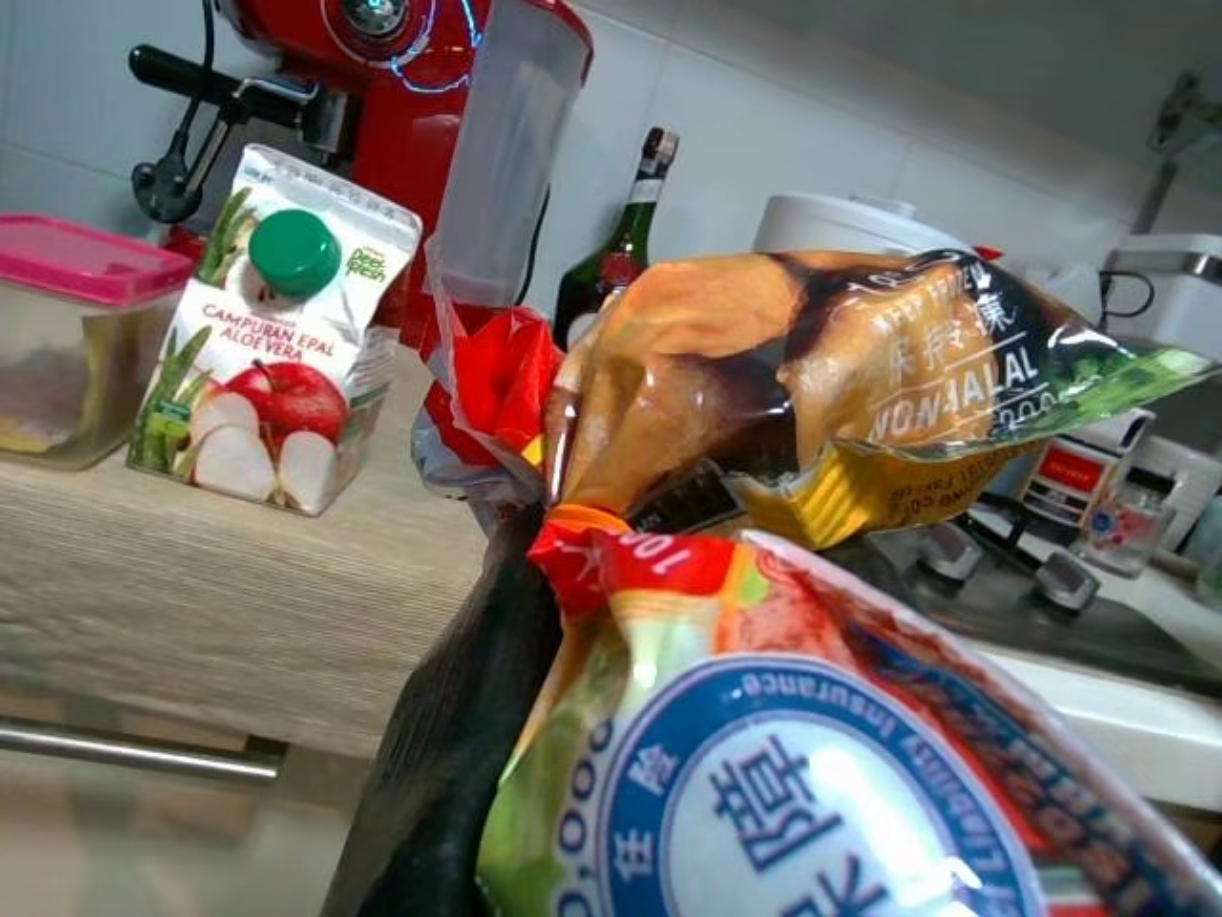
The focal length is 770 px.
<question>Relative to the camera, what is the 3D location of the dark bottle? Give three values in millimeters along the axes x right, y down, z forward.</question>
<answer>[13, -169, 692]</answer>
